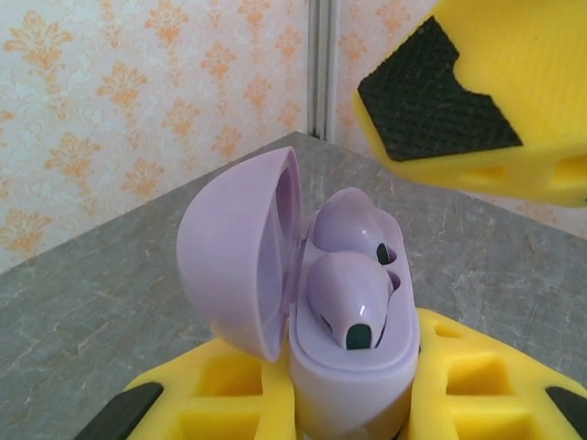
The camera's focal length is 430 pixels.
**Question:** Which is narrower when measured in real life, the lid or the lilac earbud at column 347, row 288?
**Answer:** the lilac earbud

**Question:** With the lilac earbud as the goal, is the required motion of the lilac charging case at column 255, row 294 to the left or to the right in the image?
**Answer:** right

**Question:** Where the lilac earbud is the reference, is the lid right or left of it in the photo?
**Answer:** left

